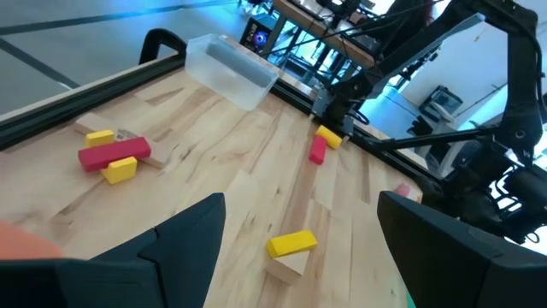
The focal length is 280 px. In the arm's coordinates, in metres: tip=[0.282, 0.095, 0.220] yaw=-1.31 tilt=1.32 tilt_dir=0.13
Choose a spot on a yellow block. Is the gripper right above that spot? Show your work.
Yellow block: pixel (297, 242)
Going straight down, the gripper lands: below the picture
Error right in the picture ~ 0.125 m
Error up in the picture ~ 0.160 m
Picture right, in the arm's axes = (cos(yaw), sin(yaw)) = (cos(-1.31), sin(-1.31)) = (0.258, -0.966)
Picture up, in the arm's axes = (-sin(yaw), cos(yaw)) = (0.966, 0.258)
Move = error right * picture right + error up * picture up = 0.125 * (0.258, -0.966) + 0.160 * (0.966, 0.258) = (0.187, -0.079) m
Goal = tip + move = (0.282, 0.095) + (0.187, -0.079) = (0.469, 0.016) m
Distance to move = sqrt(0.187**2 + (-0.079)**2) = 0.203 m
Lined up (within 0.02 m)? 0.203 >= 0.02, so no
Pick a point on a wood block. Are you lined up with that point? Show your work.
Wood block: pixel (285, 266)
Going straight down, the gripper lands: below the picture
Error right in the picture ~ 0.101 m
Error up in the picture ~ 0.113 m
Picture right, in the arm's axes = (cos(yaw), sin(yaw)) = (cos(-1.31), sin(-1.31)) = (0.258, -0.966)
Picture up, in the arm's axes = (-sin(yaw), cos(yaw)) = (0.966, 0.258)
Move = error right * picture right + error up * picture up = 0.101 * (0.258, -0.966) + 0.113 * (0.966, 0.258) = (0.135, -0.068) m
Goal = tip + move = (0.282, 0.095) + (0.135, -0.068) = (0.417, 0.027) m
Distance to move = sqrt(0.135**2 + (-0.068)**2) = 0.151 m
Lined up (within 0.02 m)? 0.151 >= 0.02, so no
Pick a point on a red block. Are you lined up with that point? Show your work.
Red block: pixel (97, 156)
Going straight down, the gripper lands: below the picture
Error right in the picture ~ -0.145 m
Error up in the picture ~ 0.178 m
Picture right, in the arm's axes = (cos(yaw), sin(yaw)) = (cos(-1.31), sin(-1.31)) = (0.258, -0.966)
Picture up, in the arm's axes = (-sin(yaw), cos(yaw)) = (0.966, 0.258)
Move = error right * picture right + error up * picture up = -0.145 * (0.258, -0.966) + 0.178 * (0.966, 0.258) = (0.135, 0.186) m
Goal = tip + move = (0.282, 0.095) + (0.135, 0.186) = (0.417, 0.281) m
Distance to move = sqrt(0.135**2 + 0.186**2) = 0.230 m
Lined up (within 0.02 m)? 0.230 >= 0.02, so no
